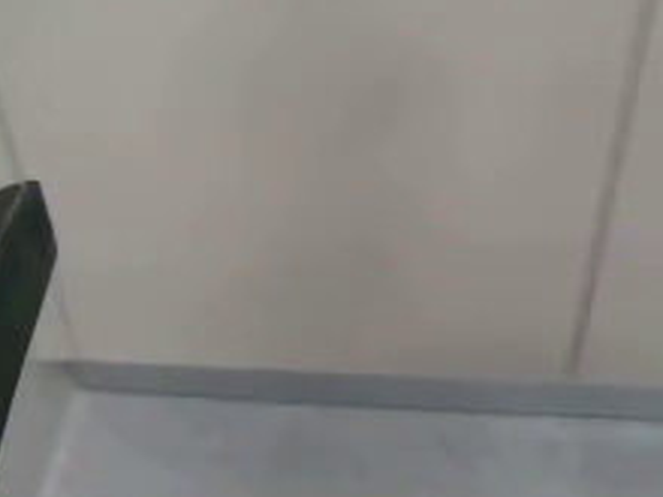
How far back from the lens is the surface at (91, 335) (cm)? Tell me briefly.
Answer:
The scene depth at the surface at (91, 335) is 74.9 cm.
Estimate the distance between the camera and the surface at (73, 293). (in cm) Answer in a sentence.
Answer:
The surface at (73, 293) appears at a camera distance of 72.0 cm.
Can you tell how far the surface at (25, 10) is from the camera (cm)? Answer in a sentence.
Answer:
The distance from the camera to the surface at (25, 10) is 56.3 cm.
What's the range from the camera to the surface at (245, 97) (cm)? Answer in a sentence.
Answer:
The image puts the surface at (245, 97) at a depth of 59.1 cm.
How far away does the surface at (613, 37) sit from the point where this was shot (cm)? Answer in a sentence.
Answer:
Relative to the camera, the surface at (613, 37) sits at a depth of 54.2 cm.
